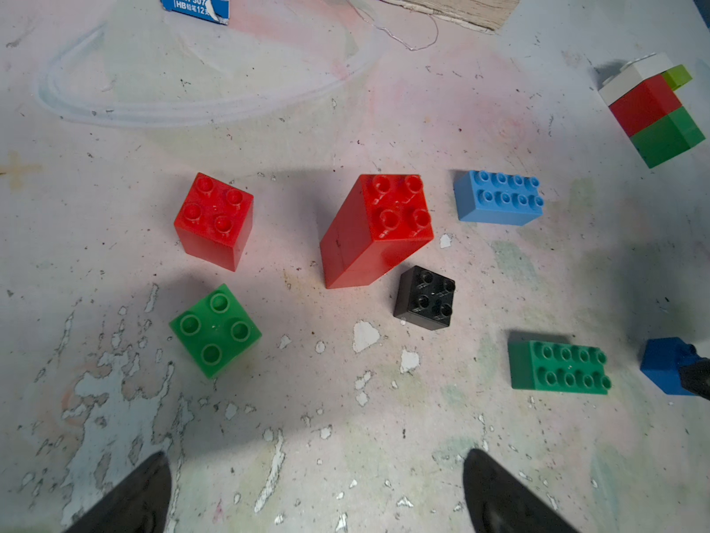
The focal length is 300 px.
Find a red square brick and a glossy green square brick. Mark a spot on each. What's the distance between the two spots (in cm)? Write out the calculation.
Red square brick: pixel (214, 220), depth: about 15.7 cm
Glossy green square brick: pixel (215, 330), depth: about 14.4 cm
Gap in the image plane: about 5.2 cm
Depth gap = 15.7 - 14.4 = 1.3 cm
Straight-line distance = sqrt(gap in the image plane^2 + depth gap^2) = sqrt(5.2^2 + 1.3^2) = 5.4 cm
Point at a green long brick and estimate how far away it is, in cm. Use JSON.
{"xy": [559, 366], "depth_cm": 21.0}
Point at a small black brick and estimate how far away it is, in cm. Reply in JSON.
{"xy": [424, 297], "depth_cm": 19.3}
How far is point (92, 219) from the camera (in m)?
0.180
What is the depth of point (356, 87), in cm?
24.9
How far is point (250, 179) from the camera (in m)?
0.208
